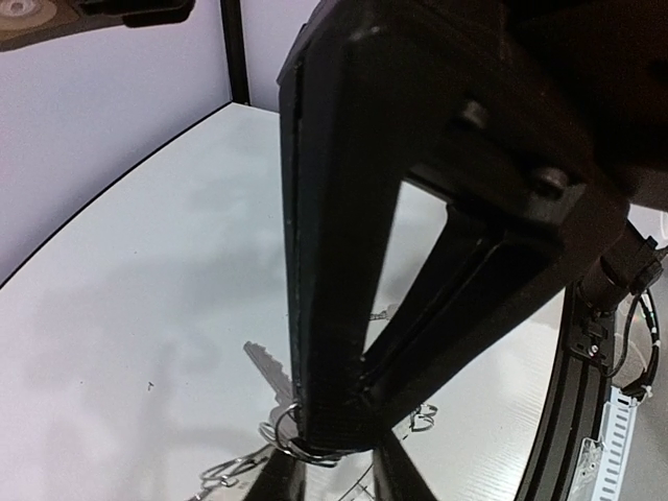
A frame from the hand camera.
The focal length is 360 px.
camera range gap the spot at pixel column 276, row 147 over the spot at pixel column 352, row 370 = 0.54 meters
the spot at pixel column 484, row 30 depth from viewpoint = 0.03 meters
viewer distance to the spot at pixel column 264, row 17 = 0.59 meters
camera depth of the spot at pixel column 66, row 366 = 0.33 meters
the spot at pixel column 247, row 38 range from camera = 0.64 meters
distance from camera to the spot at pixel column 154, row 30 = 0.49 meters
